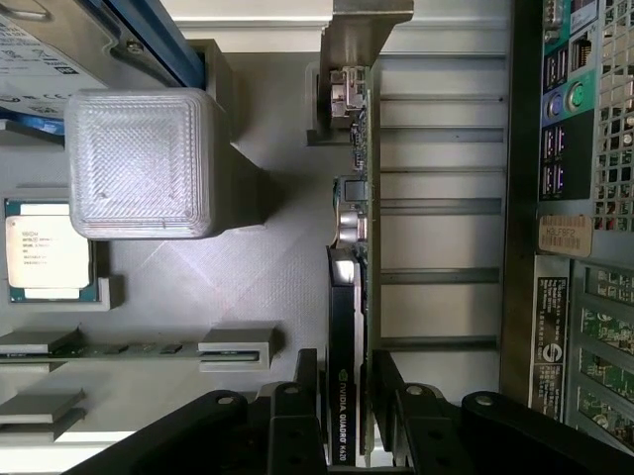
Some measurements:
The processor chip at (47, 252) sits 7.8 inches from the camera.
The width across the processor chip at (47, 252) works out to 1.6 inches.
